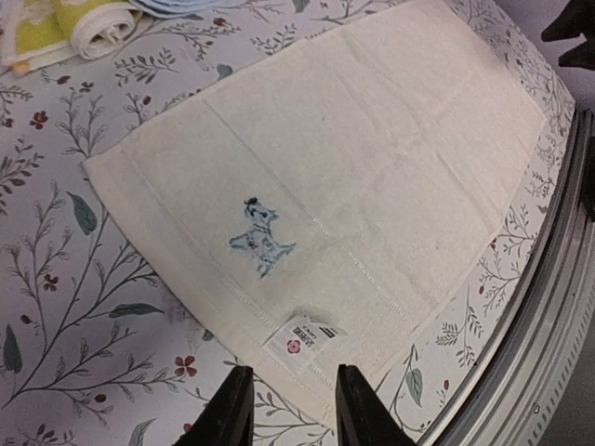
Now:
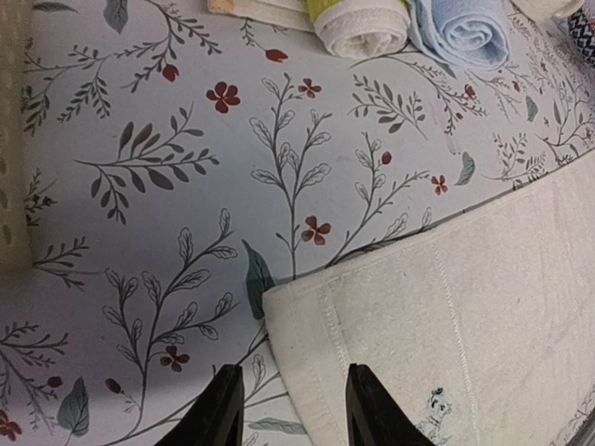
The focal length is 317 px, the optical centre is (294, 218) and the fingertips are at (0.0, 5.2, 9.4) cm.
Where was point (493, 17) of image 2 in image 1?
out of view
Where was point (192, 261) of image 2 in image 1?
[44, 217]
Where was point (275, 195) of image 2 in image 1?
[78, 158]
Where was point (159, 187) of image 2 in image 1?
[18, 186]
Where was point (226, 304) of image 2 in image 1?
[67, 233]
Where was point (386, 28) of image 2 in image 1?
[106, 24]
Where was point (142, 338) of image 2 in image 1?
[31, 277]
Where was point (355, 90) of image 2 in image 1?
[117, 71]
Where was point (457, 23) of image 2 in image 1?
out of view
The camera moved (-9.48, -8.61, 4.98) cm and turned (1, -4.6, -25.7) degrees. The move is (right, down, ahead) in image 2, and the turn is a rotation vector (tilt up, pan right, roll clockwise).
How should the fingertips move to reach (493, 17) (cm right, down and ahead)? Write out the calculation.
Same point in image 1: out of view, so can't triangulate
Estimated depth ≈ 14.5 cm
Right of the camera ≈ 12.6 cm
Down from the camera ≈ -12.7 cm
From the fingertips = (right, down, depth) − fingertips = (12.6, -12.7, 14.5) − (0.0, 5.2, 9.4) = (12.6, -17.9, 5.1) cm
If I closed now, would that point be between the fingertips? no
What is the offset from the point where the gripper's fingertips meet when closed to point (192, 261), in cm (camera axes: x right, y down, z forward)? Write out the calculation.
Same point in image 1: (44, 217)
Lens distortion: too large to triangulate
Estimated depth ≈ 13.1 cm
Right of the camera ≈ -4.4 cm
Down from the camera ≈ 1.8 cm
From the fingertips = (right, down, depth) − fingertips = (-4.4, 1.8, 13.1) − (0.0, 5.2, 9.4) = (-4.4, -3.4, 3.7) cm
If I closed now, would that point be between the fingertips? no
